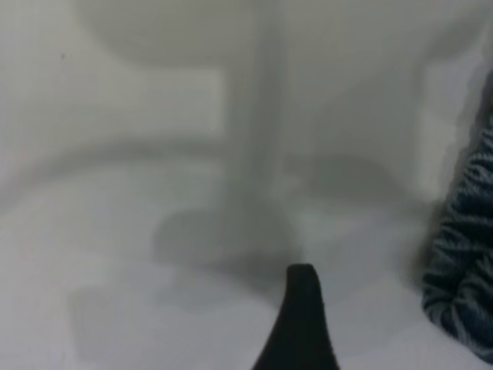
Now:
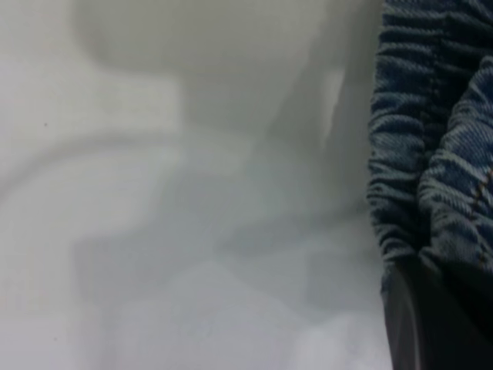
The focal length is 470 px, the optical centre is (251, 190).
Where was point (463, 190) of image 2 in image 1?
out of view
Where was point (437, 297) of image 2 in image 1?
on the gripper
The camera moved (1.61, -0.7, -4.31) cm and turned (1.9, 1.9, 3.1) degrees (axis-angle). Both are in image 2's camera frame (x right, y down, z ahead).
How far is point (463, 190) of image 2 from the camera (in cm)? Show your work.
Match in image 1: out of view, so can't triangulate
Depth ~ 12.7 cm
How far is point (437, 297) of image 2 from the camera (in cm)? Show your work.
Match in image 1: it moves with the camera, so can't triangulate
Depth ~ 10.2 cm
